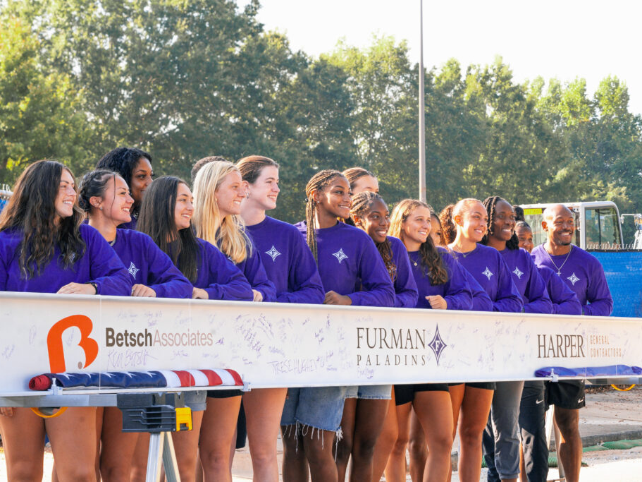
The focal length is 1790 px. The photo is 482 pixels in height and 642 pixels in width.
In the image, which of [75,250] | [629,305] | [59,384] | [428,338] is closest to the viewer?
[59,384]

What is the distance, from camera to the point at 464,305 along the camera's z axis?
1154 cm

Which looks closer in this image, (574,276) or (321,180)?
(321,180)

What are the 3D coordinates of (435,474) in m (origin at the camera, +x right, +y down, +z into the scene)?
(0.70, 1.43, 10.93)

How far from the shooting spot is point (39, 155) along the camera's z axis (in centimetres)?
4997

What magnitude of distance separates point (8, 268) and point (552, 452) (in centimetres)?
1241

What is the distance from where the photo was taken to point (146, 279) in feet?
28.8

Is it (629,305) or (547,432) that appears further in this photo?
(629,305)

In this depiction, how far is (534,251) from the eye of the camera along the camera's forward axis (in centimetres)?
1520

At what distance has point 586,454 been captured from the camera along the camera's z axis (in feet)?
63.5

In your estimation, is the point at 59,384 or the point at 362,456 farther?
the point at 362,456

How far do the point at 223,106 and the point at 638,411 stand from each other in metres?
52.6

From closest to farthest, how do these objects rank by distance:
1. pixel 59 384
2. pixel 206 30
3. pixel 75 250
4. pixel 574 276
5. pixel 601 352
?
1. pixel 59 384
2. pixel 75 250
3. pixel 601 352
4. pixel 574 276
5. pixel 206 30

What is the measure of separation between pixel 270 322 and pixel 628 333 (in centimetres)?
467

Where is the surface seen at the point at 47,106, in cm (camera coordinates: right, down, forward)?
(-776, -380, 5069)

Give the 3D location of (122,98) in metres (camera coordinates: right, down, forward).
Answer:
(-8.37, -6.02, 75.47)

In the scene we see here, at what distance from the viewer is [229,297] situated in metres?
8.88

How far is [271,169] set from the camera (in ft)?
34.3

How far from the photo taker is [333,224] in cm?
1095

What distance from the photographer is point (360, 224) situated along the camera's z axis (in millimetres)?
11632

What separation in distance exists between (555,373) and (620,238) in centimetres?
3536

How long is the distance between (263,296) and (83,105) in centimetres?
6542

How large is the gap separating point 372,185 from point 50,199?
4815mm
